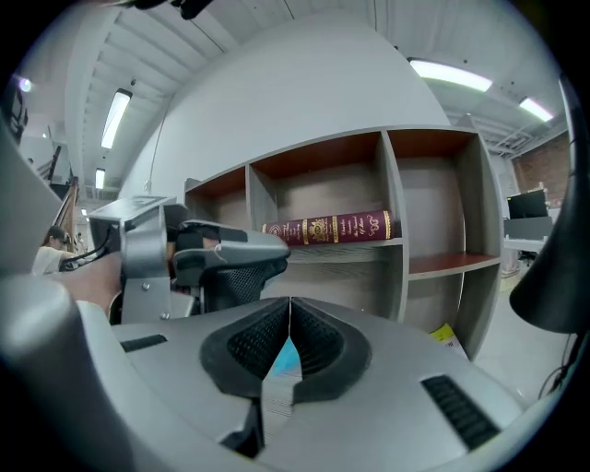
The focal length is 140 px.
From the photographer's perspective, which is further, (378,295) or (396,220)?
(378,295)

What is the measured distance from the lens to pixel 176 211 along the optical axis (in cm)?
9.1

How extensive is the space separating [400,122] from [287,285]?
0.623 meters

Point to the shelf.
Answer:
(434,266)

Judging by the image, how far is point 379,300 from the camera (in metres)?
0.324

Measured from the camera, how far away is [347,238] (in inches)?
7.92

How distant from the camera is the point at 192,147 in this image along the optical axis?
2.079 ft

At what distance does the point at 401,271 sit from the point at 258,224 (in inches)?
12.49

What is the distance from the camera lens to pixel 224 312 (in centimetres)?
7.3

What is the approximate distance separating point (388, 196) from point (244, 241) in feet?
0.930

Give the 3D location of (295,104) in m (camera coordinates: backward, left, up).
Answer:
(-0.410, -0.004, 0.477)

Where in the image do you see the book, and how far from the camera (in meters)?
(328,227), 0.209 meters

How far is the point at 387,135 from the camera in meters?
0.200

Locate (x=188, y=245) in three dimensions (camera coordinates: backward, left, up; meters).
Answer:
(-0.089, 0.079, -0.010)

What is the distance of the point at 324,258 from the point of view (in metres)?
0.359

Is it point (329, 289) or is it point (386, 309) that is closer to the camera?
point (386, 309)

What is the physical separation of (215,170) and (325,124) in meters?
0.493

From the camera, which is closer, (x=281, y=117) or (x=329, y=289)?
(x=329, y=289)

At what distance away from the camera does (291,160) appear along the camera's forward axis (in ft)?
1.054
